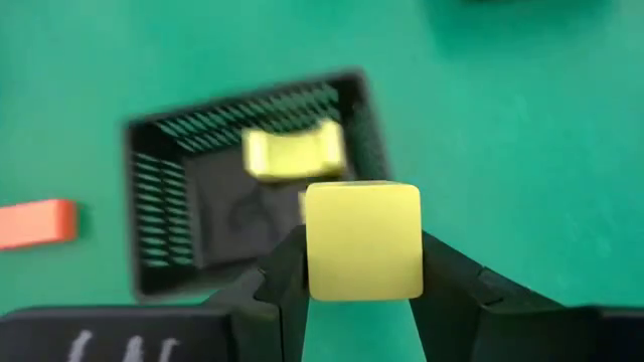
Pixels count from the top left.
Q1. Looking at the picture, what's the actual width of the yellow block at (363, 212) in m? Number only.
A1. 0.029

